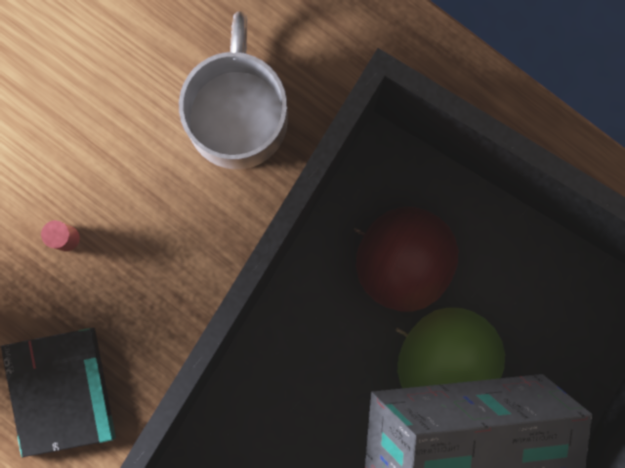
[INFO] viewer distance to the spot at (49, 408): 4.8 ft
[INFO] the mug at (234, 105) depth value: 4.9 ft
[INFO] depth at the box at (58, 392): 4.8 ft
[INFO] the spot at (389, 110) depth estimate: 4.7 ft
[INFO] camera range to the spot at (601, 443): 4.7 ft
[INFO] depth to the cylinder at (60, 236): 4.7 ft
